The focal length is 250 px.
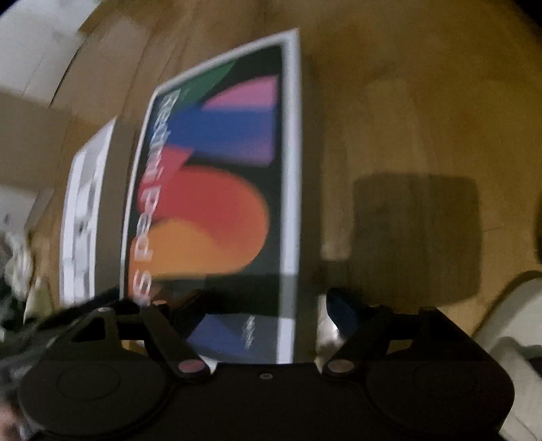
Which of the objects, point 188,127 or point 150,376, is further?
point 188,127

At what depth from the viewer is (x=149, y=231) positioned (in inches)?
7.62

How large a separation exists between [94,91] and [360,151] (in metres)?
0.717

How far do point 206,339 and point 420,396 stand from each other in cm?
13.7

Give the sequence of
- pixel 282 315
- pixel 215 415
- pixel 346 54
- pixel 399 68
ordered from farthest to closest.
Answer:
pixel 346 54, pixel 399 68, pixel 282 315, pixel 215 415

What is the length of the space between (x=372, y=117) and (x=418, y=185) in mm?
62

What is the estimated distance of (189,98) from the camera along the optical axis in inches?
7.41

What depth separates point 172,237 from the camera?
0.180m

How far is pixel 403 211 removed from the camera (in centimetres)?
14.6

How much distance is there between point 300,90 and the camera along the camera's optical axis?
14.8 cm

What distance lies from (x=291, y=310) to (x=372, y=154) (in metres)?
0.119

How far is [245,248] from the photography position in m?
0.149

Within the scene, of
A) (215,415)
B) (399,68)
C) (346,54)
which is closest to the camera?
(215,415)

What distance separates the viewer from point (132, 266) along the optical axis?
201mm

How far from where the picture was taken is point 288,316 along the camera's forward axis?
0.130 m

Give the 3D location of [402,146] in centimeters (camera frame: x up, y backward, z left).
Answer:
(6.3, -15.0, -9.7)

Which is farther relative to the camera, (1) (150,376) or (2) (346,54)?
(2) (346,54)

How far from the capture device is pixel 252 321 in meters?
0.139

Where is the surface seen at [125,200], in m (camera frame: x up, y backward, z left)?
(0.046, -0.291, 0.181)

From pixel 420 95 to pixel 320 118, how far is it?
0.281 ft

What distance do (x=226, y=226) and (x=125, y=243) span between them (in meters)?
0.119

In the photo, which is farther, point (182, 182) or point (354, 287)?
point (182, 182)

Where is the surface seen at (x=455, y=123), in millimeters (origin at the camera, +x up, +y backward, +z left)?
(82, -131, -139)
